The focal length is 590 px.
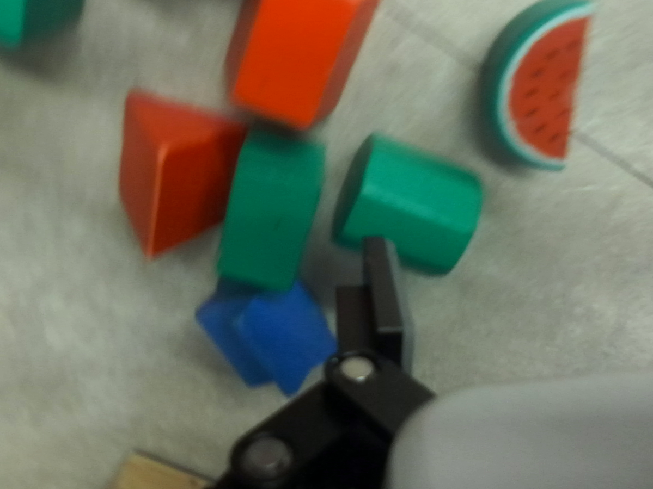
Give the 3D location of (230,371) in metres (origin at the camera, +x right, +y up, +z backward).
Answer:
(-0.045, -0.059, -0.273)

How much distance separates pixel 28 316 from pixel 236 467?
0.205 meters

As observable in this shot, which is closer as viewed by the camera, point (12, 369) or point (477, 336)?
point (477, 336)

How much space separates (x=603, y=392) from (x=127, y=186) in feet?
0.570

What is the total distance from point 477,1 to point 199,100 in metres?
0.098

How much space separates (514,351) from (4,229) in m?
0.220

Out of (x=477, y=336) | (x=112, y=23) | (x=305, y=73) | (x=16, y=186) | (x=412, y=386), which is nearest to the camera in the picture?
(x=412, y=386)

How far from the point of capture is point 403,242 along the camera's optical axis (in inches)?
7.49

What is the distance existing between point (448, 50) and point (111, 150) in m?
0.126

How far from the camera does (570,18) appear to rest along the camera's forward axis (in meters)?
0.168

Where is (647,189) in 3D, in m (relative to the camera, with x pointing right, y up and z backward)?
(0.120, 0.021, -0.215)

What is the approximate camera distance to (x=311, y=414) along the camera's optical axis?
0.104 metres

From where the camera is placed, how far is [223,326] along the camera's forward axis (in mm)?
221

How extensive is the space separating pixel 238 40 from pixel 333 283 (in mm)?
107

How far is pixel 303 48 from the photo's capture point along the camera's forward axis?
0.164 metres

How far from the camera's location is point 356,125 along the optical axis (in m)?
0.208

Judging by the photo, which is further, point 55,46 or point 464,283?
point 464,283

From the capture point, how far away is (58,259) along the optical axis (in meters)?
0.246

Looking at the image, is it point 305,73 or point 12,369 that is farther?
point 12,369

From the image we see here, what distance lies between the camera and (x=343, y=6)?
158 millimetres

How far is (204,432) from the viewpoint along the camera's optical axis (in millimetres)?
296

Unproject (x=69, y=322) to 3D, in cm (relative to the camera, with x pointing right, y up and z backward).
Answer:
(-11.3, -3.5, -26.3)

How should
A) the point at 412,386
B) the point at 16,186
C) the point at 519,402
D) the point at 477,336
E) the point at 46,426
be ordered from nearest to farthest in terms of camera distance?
the point at 519,402 → the point at 412,386 → the point at 16,186 → the point at 477,336 → the point at 46,426
